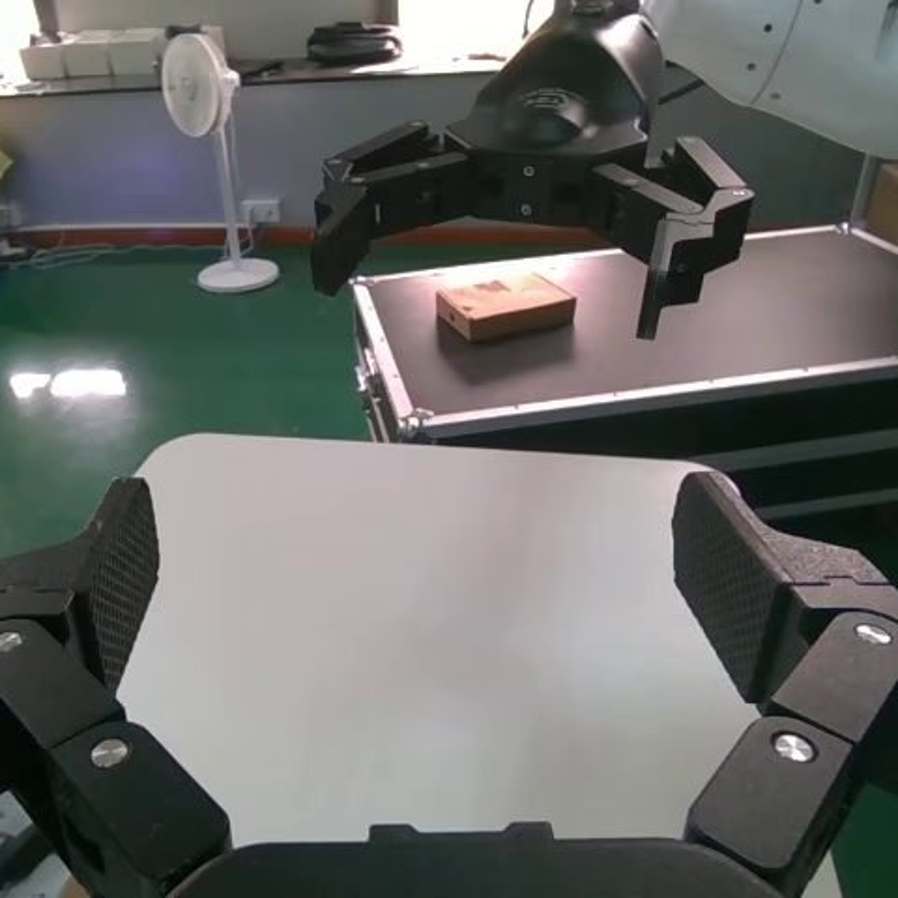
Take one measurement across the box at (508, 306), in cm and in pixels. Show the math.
True span ≈ 26.9 cm
Edges: (441, 317), (574, 296)
Apparent span = √((574 - 441)² + (317 - 296)²) = 135 px
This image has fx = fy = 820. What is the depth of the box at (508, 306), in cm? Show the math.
Distance from the camera = focal length × true span / apparent span = 820 × 26.9 / 135 = 163.4 cm
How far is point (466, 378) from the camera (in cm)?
145.4
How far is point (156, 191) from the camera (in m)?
3.86
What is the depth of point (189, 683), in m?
0.59
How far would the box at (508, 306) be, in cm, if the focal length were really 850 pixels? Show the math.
Distance from the camera = focal length × true span / apparent span = 850 × 26.9 / 135 = 169.4 cm
